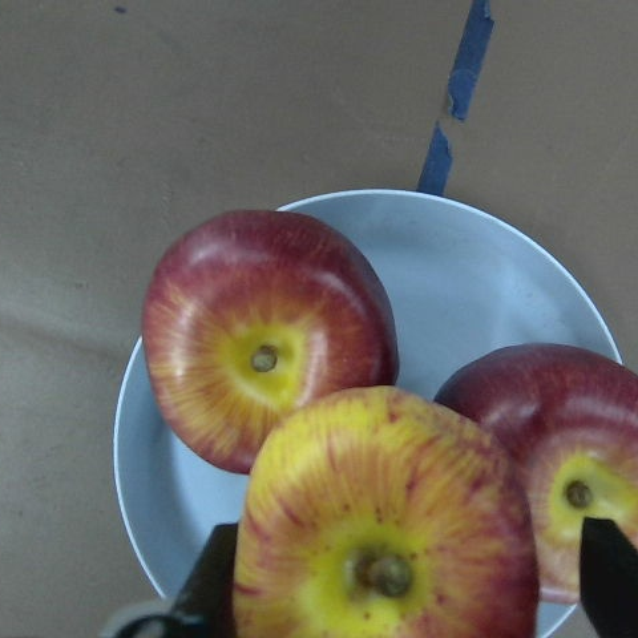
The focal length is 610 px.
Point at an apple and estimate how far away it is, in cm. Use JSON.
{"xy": [266, 318], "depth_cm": 16.1}
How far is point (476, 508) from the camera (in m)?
0.112
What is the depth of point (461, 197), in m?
0.230
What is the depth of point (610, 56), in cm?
22.8
